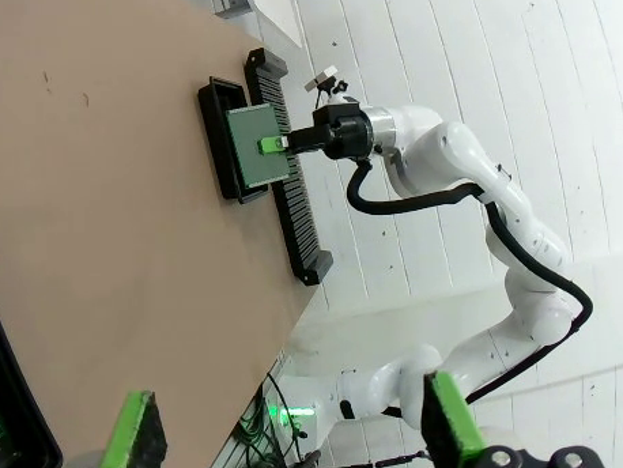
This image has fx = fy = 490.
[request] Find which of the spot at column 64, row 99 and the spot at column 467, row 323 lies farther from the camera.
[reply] spot at column 467, row 323
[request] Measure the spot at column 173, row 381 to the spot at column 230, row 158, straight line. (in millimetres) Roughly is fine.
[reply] 328
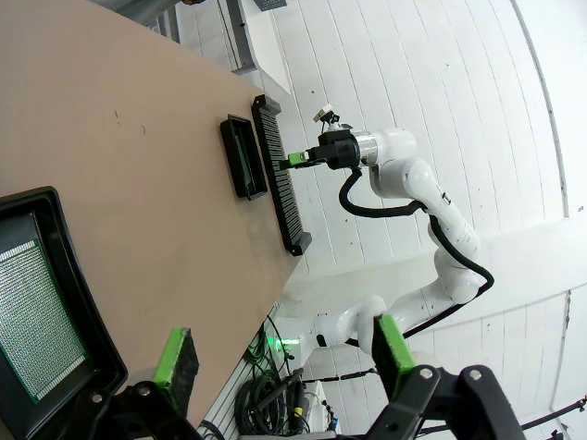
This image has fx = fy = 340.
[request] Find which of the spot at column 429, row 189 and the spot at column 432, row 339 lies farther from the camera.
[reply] spot at column 432, row 339
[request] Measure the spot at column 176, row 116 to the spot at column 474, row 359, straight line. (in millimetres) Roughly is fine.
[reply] 2547
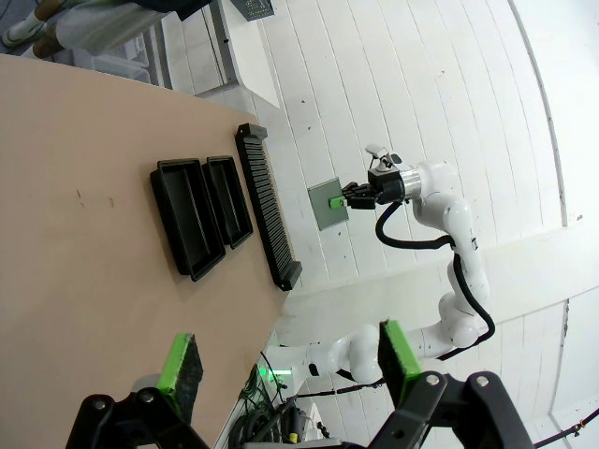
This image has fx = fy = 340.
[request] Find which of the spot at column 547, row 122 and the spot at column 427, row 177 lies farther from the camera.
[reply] spot at column 547, row 122
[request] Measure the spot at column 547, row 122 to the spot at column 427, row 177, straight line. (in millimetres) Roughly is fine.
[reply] 1747
